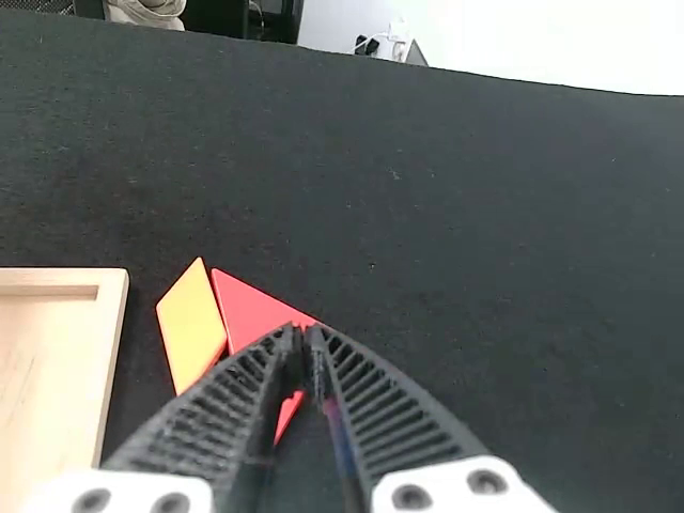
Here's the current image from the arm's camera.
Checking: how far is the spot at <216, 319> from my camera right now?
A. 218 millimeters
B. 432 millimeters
A.
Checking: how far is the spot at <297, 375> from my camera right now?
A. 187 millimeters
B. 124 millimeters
B.
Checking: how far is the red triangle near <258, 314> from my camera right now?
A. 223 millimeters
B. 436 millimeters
A.
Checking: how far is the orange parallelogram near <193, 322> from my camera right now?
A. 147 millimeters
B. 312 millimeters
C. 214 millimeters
C.
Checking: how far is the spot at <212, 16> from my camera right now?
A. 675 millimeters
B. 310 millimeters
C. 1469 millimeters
C.
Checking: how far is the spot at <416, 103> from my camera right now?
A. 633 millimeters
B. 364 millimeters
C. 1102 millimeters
B.
